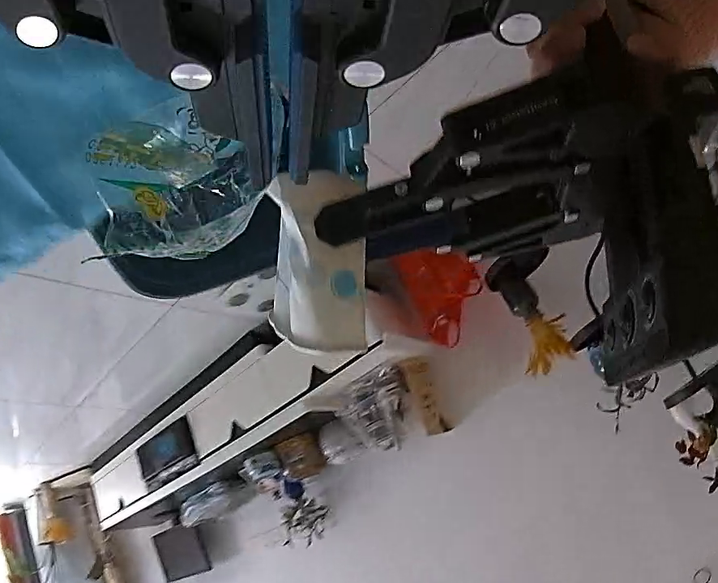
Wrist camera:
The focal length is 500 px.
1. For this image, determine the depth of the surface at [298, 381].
69.7 inches
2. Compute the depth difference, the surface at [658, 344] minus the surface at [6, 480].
-83.5 inches
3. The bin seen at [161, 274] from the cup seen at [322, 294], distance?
8.8 inches
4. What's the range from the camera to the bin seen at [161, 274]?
15.0 inches
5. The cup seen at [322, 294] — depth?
8.3 inches
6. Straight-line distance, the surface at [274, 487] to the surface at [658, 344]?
83.3 inches
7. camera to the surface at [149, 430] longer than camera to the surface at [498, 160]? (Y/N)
Y
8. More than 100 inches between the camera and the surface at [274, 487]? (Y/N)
N
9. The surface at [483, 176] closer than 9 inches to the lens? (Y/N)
Y
